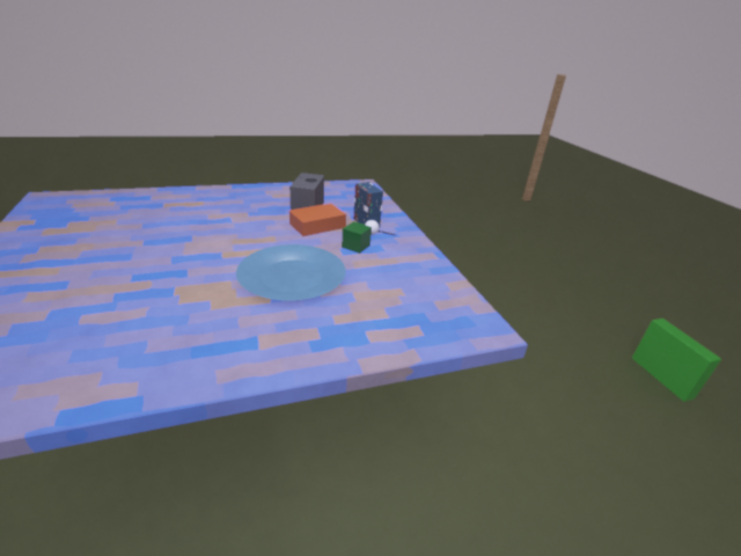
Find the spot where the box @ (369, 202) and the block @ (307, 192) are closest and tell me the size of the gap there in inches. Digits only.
3

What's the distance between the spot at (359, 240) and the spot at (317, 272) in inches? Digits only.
5

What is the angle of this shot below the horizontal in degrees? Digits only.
32

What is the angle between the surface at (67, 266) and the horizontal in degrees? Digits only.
0

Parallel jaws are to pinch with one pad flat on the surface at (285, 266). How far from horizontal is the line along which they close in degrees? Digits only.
90

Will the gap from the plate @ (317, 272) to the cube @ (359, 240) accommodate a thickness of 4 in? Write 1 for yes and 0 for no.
0

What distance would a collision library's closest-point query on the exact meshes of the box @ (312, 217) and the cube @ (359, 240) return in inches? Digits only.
2

